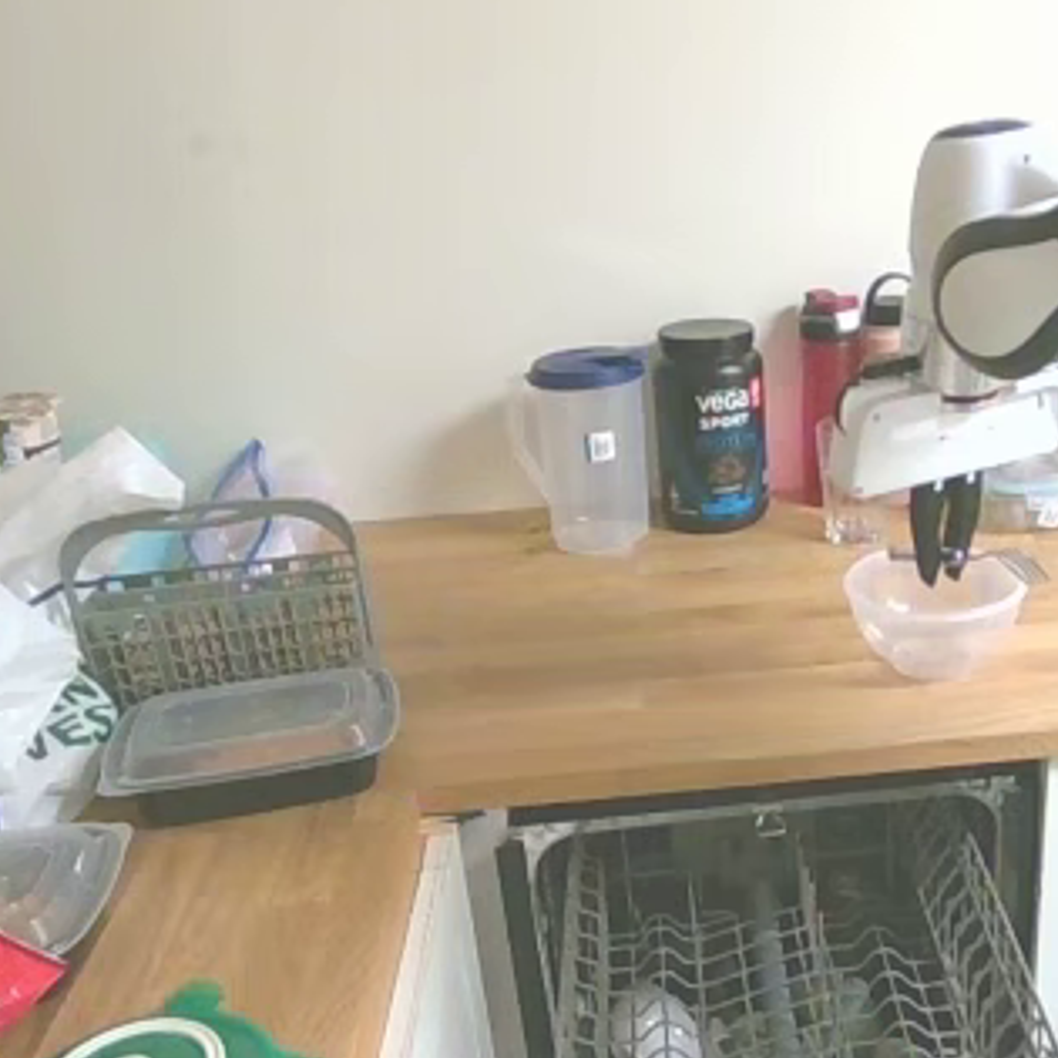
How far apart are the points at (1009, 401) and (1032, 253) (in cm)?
23.3
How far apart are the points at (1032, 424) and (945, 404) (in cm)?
9.3
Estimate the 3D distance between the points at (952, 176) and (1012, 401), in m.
0.19
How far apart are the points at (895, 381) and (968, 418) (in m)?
0.07
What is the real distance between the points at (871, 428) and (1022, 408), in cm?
14.0
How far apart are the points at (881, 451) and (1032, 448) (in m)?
0.14
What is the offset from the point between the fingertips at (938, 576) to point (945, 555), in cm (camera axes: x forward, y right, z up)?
-1.0, 0.4, 1.6
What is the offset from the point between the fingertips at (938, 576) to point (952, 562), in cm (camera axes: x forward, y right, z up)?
-1.5, 0.8, 1.1
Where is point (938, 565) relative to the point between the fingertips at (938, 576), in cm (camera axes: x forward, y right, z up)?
-2.0, -0.4, 0.8
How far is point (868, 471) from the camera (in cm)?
95.2
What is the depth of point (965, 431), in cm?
98.0
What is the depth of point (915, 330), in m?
0.94
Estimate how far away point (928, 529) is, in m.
1.02
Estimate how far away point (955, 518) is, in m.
1.03
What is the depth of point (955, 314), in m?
0.81
